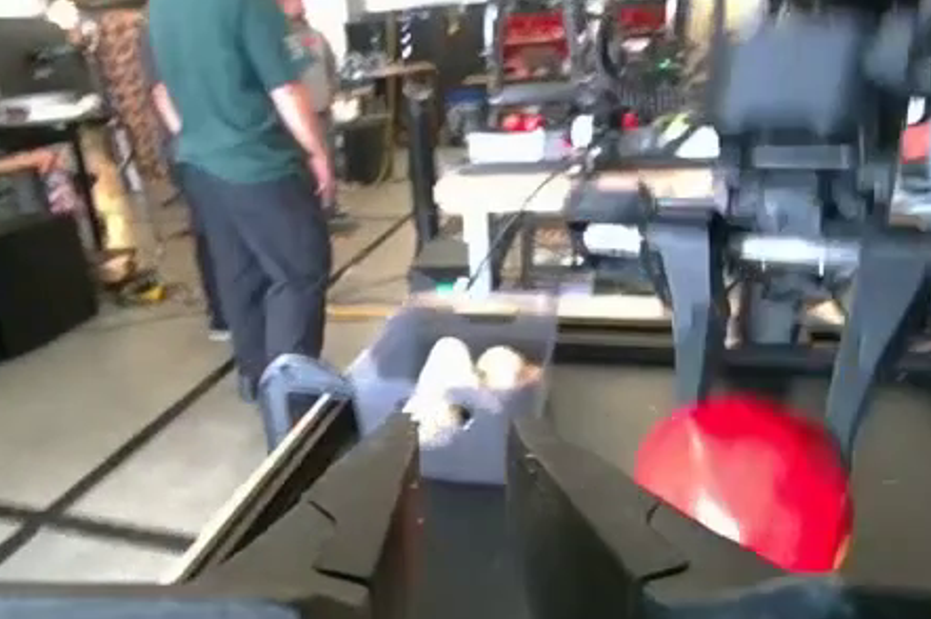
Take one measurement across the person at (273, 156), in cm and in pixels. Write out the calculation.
Real size ≈ 38.3 cm
Opposite edges: (183, 183), (324, 141)
Apparent size = √((324 - 183)² + (183 - 141)²) = 147 px
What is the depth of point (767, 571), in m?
0.06
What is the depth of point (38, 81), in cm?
377.1
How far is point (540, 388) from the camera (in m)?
0.49
